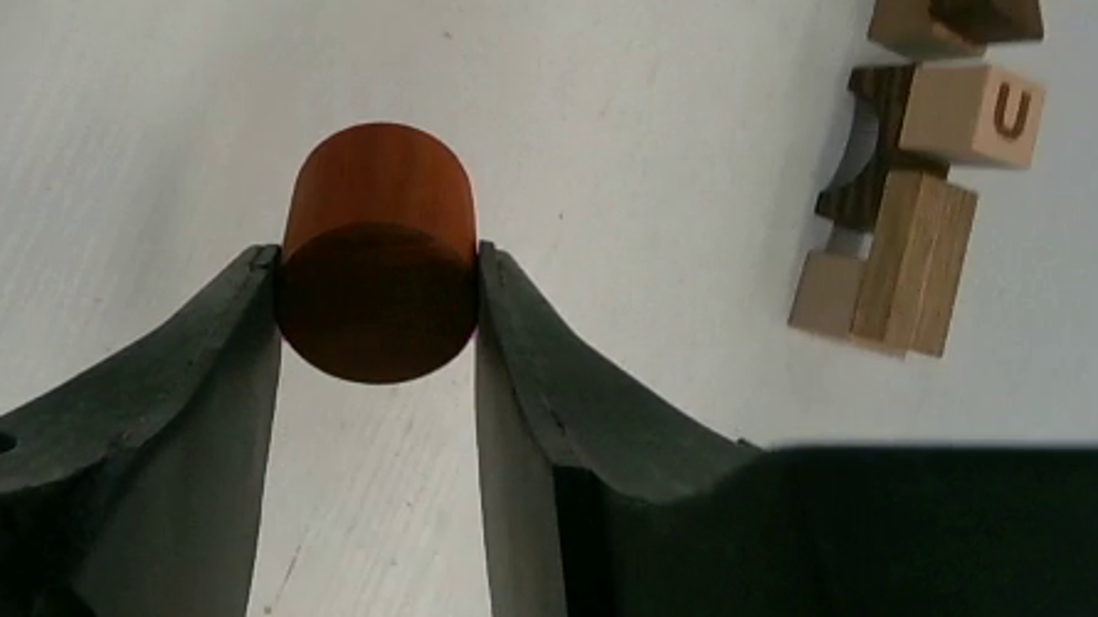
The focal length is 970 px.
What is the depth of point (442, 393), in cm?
31.1
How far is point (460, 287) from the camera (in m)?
0.135
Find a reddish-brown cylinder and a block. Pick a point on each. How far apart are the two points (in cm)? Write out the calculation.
Reddish-brown cylinder: at (378, 243), depth ≈ 13.1 cm
Block: at (970, 114), depth ≈ 31.8 cm
Offset across the image ≈ 19.0 cm
Depth offset = 31.8 - 13.1 = 18.7 cm
Straight-line distance = sqrt(offset across the image^2 + depth offset^2) = sqrt(19.0^2 + 18.7^2) = 26.7 cm
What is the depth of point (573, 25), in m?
0.326
